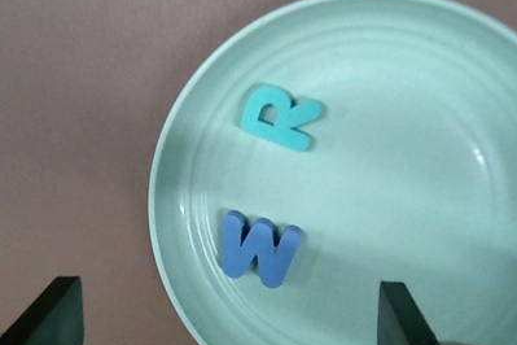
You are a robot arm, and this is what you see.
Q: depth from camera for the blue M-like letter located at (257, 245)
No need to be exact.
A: The camera is 0.24 m from the blue M-like letter located at (257, 245).
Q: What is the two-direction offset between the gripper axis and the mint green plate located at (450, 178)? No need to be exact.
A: The alignment correction needed for the mint green plate located at (450, 178) in the gripper frame is 0.10 m to the right and 0.03 m up.
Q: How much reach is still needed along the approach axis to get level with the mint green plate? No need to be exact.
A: 0.07 m.
